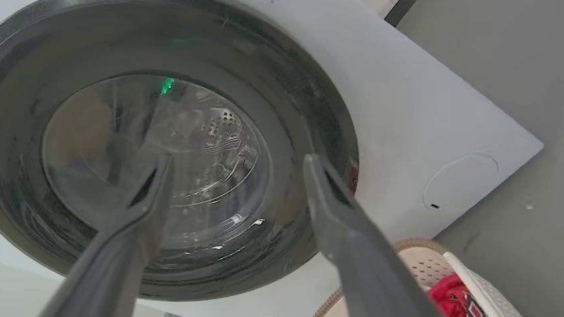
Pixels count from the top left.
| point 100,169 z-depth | 45 centimeters. |
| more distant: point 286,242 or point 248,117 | Point 286,242. |
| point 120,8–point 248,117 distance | 18 centimeters. |
